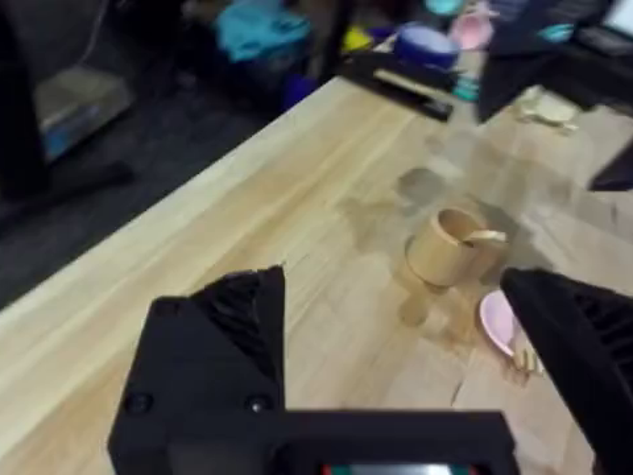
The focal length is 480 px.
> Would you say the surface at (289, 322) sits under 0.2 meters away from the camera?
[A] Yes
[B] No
[B] No
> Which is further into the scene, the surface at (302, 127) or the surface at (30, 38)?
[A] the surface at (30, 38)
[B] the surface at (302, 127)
[A] the surface at (30, 38)
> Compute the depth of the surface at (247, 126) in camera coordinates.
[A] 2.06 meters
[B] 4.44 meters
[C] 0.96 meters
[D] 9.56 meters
[A] 2.06 meters
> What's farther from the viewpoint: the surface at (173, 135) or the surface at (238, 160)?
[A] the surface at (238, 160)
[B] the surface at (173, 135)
[B] the surface at (173, 135)
